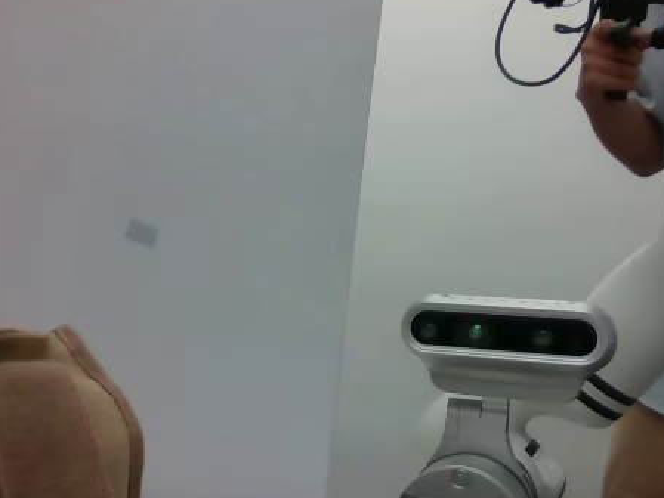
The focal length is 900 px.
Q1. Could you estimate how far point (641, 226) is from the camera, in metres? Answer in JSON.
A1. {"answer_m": 1.67}

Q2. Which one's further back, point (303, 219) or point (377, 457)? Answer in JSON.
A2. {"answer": "point (377, 457)"}

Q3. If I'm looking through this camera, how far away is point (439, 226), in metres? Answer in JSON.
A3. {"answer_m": 1.70}

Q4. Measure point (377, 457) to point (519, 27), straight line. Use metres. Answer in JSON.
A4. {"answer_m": 0.84}

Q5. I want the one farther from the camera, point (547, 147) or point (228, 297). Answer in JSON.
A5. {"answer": "point (547, 147)"}

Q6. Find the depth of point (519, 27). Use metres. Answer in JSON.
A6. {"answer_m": 1.69}

